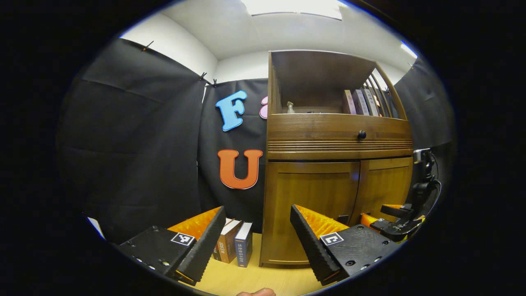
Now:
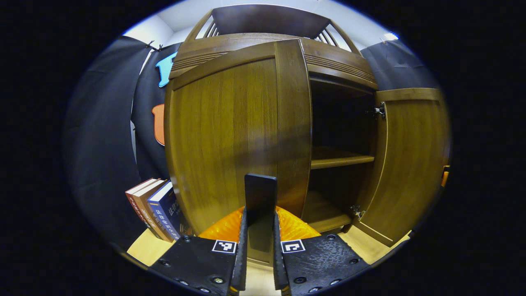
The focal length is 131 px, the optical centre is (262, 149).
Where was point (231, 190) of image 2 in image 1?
hidden
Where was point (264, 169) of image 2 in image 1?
hidden
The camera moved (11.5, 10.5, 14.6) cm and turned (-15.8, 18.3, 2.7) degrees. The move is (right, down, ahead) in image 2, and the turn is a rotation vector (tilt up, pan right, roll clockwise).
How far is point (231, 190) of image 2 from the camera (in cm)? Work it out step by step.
In image 1: hidden, so can't triangulate
Depth by eye ≈ 17.9 cm
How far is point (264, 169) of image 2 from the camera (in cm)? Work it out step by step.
In image 1: hidden, so can't triangulate
Depth by eye ≈ 16.0 cm
